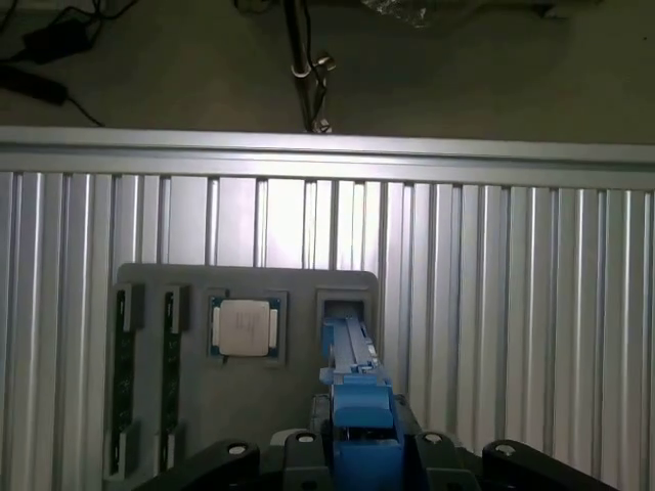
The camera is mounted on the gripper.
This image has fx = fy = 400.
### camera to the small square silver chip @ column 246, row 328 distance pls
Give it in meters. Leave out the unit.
0.300

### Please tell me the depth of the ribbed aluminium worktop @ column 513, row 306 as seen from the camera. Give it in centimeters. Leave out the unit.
32.7

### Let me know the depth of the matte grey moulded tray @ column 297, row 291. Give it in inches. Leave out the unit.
12.4

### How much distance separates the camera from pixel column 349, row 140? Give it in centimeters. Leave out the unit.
32.8

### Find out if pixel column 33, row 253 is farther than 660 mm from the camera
No.

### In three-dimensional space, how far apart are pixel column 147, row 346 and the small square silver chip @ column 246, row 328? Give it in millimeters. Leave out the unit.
81

